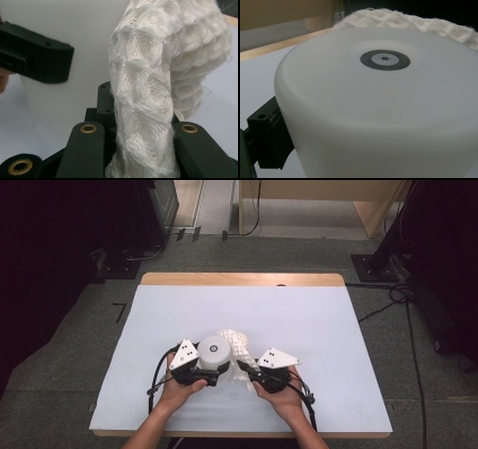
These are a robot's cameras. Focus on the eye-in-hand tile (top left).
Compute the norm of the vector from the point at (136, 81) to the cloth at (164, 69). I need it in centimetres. In the real scene, the point at (136, 81) and the cloth at (164, 69) are separated by 1.3 cm, point to point.
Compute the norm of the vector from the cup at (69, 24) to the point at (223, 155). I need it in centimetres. In the real scene, the cup at (69, 24) and the point at (223, 155) are separated by 9.3 cm, point to point.
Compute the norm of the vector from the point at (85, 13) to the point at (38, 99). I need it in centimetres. In the real scene, the point at (85, 13) and the point at (38, 99) are separated by 7.6 cm, point to point.
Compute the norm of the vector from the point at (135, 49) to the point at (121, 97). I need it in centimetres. In the real scene, the point at (135, 49) and the point at (121, 97) are separated by 1.8 cm, point to point.
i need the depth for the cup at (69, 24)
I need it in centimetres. Measured from the camera, the cup at (69, 24) is 10.6 cm away.
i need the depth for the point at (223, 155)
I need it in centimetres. The z-distance from the camera to the point at (223, 155) is 6.2 cm.
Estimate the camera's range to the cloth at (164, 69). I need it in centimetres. From the look of it, the cloth at (164, 69) is 7.5 cm from the camera.
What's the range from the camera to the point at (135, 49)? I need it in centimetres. Measured from the camera, the point at (135, 49) is 7.3 cm away.
